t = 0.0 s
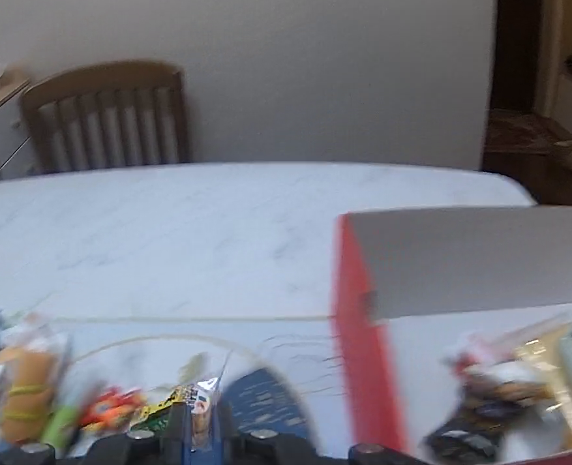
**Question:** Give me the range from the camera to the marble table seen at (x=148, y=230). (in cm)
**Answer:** 53.1

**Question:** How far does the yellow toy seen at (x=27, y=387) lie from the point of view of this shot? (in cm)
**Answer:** 28.4

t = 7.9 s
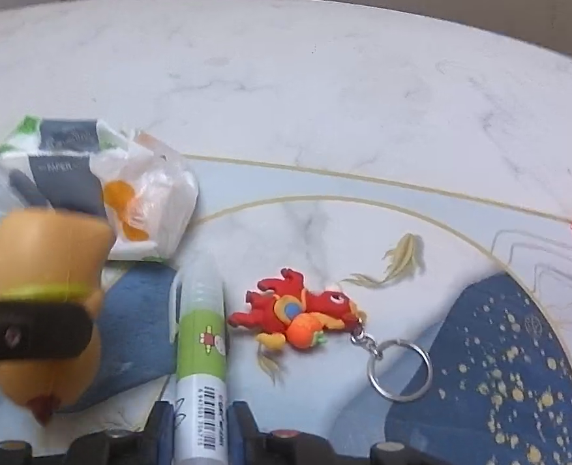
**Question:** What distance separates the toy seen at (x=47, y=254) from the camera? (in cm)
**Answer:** 14.3

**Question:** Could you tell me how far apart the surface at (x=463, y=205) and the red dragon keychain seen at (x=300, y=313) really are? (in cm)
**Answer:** 13.4

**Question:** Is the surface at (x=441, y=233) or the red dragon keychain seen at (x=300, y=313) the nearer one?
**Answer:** red dragon keychain seen at (x=300, y=313)

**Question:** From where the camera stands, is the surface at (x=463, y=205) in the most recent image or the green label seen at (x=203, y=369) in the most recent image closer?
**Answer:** green label seen at (x=203, y=369) in the most recent image

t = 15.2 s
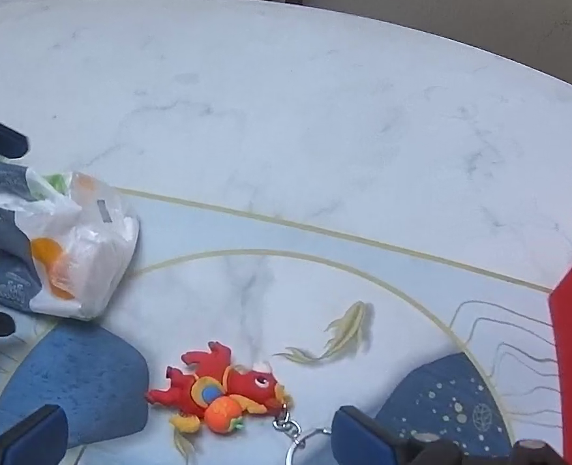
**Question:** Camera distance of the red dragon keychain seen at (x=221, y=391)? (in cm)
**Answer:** 18.6

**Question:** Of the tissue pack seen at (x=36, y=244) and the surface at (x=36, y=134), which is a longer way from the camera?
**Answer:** surface at (x=36, y=134)

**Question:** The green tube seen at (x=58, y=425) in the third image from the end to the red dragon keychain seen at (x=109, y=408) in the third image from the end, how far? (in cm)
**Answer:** 4.0

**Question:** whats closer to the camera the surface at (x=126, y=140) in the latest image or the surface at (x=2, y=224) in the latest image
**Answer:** surface at (x=2, y=224) in the latest image

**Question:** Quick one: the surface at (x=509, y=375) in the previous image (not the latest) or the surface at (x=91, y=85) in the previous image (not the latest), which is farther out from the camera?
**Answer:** surface at (x=91, y=85) in the previous image (not the latest)

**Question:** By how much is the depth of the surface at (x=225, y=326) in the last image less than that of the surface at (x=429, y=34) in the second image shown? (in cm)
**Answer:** 22.4

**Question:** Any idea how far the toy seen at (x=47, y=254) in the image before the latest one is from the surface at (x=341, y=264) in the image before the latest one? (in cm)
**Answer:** 14.3

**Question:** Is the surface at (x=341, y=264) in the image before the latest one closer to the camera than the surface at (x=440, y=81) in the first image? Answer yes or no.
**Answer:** yes

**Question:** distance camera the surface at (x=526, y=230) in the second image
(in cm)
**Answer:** 26.4

